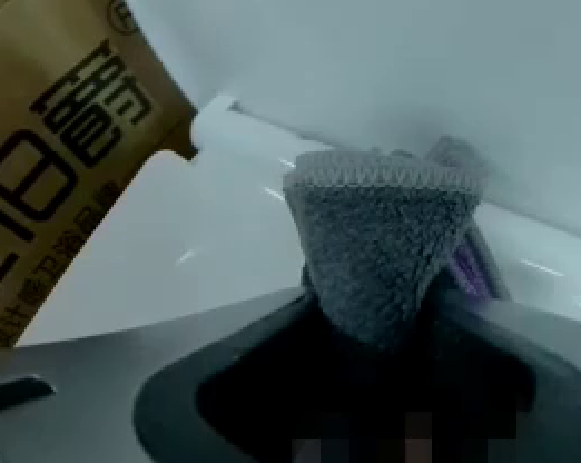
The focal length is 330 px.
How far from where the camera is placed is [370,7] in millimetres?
79

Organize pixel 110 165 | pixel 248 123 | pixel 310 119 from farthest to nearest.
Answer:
pixel 110 165
pixel 248 123
pixel 310 119

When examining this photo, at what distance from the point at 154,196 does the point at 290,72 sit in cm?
11.4

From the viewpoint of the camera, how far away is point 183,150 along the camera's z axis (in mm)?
344

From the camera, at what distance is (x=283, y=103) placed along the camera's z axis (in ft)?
0.487

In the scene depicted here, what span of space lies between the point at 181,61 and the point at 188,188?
0.070 meters

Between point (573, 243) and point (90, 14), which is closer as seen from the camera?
point (573, 243)

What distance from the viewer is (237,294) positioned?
162mm

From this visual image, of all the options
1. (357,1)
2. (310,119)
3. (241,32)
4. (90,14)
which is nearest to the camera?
(357,1)

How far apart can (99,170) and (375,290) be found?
0.924 ft

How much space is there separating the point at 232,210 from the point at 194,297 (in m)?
0.046

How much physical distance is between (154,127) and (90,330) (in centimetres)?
19.0

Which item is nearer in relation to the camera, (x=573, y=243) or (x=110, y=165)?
(x=573, y=243)

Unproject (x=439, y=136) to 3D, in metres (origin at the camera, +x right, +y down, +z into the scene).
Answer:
(0.054, -0.033, 0.111)

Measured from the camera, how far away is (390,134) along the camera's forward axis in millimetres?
121

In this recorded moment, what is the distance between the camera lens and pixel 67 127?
251 mm

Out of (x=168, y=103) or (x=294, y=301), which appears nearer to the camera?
(x=294, y=301)

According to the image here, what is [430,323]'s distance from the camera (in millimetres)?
95

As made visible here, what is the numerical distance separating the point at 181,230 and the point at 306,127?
0.085 metres

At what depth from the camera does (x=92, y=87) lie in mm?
248

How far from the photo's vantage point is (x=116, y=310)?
7.33 inches

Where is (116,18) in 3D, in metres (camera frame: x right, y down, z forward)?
(-0.149, -0.156, 0.228)

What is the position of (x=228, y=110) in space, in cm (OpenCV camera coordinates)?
(-3.7, -6.6, 18.4)
